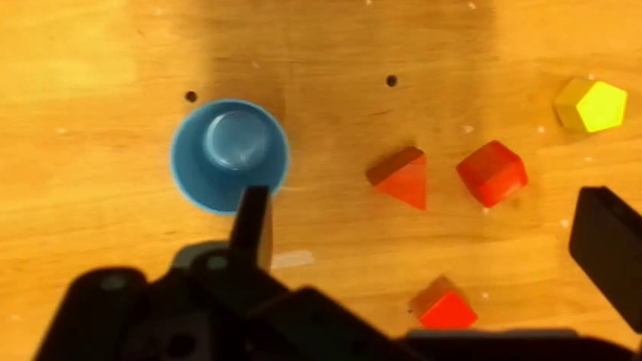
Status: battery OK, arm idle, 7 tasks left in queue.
Depth of point (x=258, y=73) from the viewer?
Approximately 0.450 meters

For the log: distance between point (x=480, y=211) and the cup at (x=231, y=153)?
Approximately 0.217 meters

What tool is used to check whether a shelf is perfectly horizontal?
A spirit level

Camera distance of point (x=536, y=313)?
Approximately 0.508 meters

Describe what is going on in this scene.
A dark gripper is positioned over a wooden surface, with its parts showing along the bottom and right edges of the view. On the surface are a blue cup and several small red and yellow blocks. Nothing appears to be held by the gripper.

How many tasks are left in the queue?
7 tasks

From where this photo was taken, how far away is the cup at (x=231, y=153)?
Approximately 0.460 meters

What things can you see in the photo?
A blue cup, three red blocks, a yellow block, a wooden surface and parts of a black gripper.

